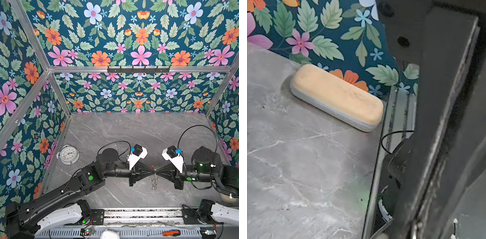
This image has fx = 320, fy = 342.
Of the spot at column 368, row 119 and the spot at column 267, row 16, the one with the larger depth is the spot at column 267, row 16.
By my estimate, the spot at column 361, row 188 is 525mm from the camera.
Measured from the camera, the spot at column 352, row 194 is 510mm away.
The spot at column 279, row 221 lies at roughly 447mm from the camera.
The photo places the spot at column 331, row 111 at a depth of 598mm.
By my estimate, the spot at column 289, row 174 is 500mm from the camera.
